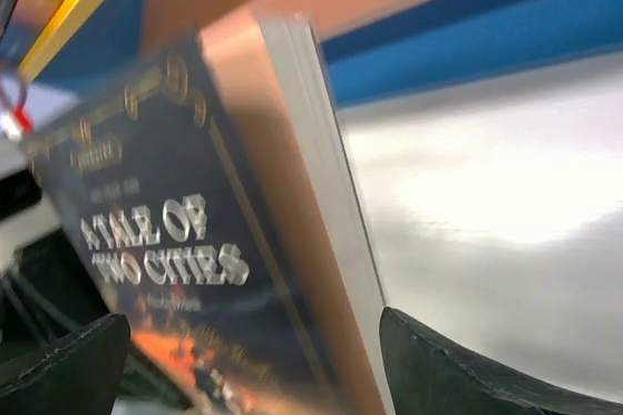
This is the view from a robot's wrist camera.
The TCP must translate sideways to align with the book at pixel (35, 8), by 17 centimeters left.
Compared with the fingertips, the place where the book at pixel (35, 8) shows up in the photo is higher.
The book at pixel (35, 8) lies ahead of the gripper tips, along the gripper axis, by 27 centimeters.
